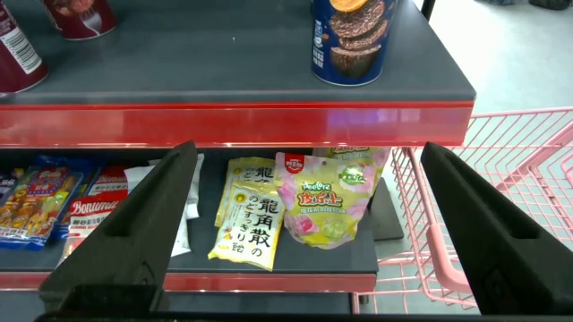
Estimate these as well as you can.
What is the Euclidean distance between the surface at (383, 140) and the surface at (339, 186)?
[1] 0.245 m [2] 0.160 m [3] 0.104 m [4] 0.068 m
-> 1
Depth-wise, the surface at (375, 65) or the surface at (226, 269): which comes first?
[1] the surface at (226, 269) [2] the surface at (375, 65)
-> 2
What's the 3D distance the surface at (226, 269) to the surface at (457, 212)?
[1] 0.070 m [2] 0.273 m [3] 0.542 m [4] 0.138 m
-> 3
Can you tell me whether the surface at (279, 24) or the surface at (339, 186) is closer to the camera?
[1] the surface at (279, 24) [2] the surface at (339, 186)
-> 1
Say the depth of the surface at (383, 140).
[1] 0.416 m [2] 0.260 m
-> 2
